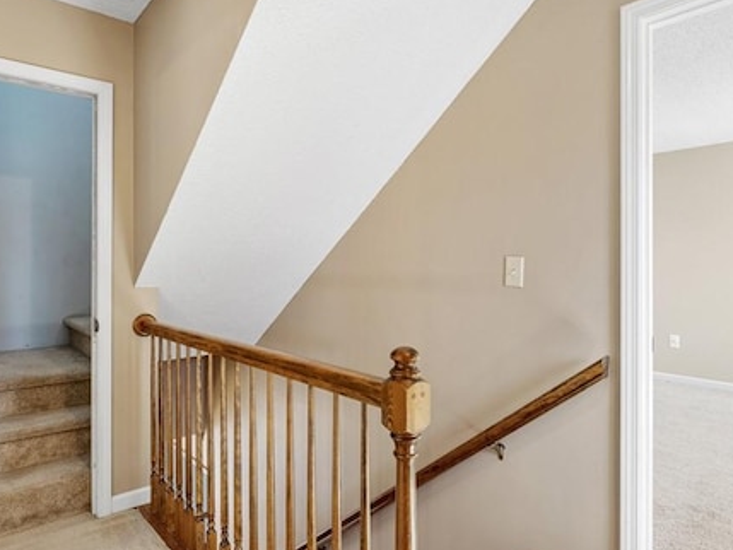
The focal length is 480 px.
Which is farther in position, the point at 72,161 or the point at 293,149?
the point at 72,161

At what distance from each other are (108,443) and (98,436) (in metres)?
0.06

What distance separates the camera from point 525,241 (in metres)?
1.78

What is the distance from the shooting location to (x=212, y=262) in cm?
229

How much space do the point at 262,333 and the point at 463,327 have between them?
146 centimetres

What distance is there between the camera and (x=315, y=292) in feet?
8.77

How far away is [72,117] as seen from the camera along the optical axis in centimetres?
350

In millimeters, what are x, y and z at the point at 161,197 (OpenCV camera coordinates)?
(-871, -330, 1976)

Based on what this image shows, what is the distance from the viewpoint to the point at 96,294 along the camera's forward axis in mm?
2144

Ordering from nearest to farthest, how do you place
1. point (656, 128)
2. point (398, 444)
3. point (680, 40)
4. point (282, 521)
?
1. point (398, 444)
2. point (680, 40)
3. point (282, 521)
4. point (656, 128)

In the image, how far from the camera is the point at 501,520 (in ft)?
6.11

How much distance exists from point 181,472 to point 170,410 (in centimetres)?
27

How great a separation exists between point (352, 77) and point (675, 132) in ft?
12.3

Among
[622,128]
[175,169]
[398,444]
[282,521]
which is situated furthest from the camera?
[282,521]

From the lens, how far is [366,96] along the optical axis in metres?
1.83

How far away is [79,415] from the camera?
7.99 feet

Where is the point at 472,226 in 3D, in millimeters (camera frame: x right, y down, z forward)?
(423, -198, 1946)

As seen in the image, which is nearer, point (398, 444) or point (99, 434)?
point (398, 444)

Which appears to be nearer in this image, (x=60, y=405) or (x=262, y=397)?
(x=60, y=405)

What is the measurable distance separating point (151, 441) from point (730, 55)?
3646 millimetres

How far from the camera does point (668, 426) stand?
3.57 meters

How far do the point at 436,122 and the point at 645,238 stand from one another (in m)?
0.96

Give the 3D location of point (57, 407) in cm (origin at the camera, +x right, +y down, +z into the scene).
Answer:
(-168, 72, 252)
